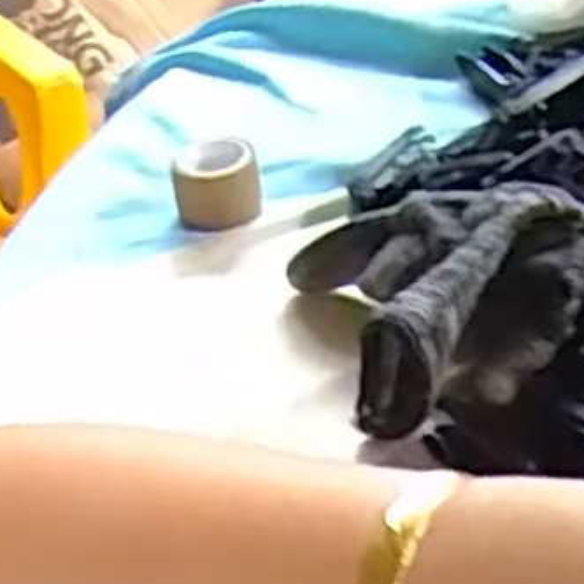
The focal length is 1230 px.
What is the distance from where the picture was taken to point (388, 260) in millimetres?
408

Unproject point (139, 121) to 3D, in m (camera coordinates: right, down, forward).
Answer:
(-0.071, -0.079, 0.561)

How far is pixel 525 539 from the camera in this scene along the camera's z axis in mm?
213

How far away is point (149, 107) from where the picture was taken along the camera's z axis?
0.570 metres

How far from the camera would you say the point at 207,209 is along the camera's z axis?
0.487 metres

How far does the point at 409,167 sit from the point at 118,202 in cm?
12.2

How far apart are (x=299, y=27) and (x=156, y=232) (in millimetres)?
181

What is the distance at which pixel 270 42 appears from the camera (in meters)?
0.630

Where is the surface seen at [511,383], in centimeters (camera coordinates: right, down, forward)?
(6.5, 2.7, 37.6)

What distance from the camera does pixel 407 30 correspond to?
608mm

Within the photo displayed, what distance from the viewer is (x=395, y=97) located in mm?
583

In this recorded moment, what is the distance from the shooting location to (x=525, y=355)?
0.374 meters

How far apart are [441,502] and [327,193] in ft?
0.893

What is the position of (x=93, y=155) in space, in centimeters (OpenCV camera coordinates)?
(-8.9, -6.1, 54.2)

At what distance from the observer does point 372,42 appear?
0.613 meters

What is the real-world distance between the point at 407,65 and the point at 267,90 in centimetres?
7.2
